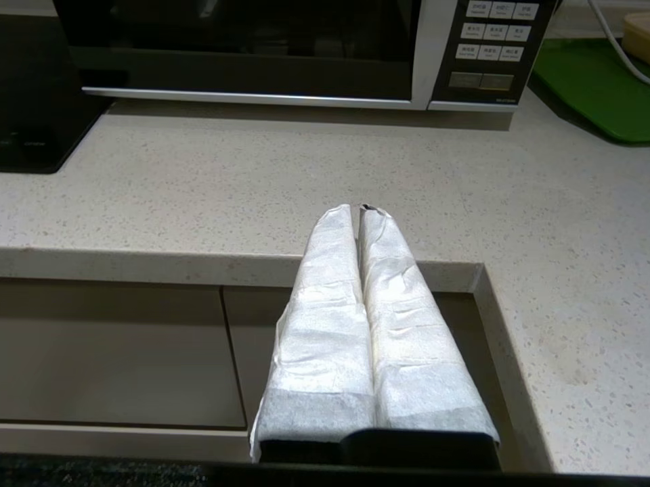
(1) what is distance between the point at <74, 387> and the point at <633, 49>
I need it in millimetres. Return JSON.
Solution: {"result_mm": 935}
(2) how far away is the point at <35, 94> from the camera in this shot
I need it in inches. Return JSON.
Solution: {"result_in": 20}
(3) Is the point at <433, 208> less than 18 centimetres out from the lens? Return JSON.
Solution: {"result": false}
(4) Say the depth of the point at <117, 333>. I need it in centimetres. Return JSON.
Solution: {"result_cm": 44}
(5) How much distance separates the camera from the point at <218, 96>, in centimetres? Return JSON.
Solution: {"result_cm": 48}
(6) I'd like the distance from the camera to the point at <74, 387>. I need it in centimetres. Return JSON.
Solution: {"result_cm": 53}
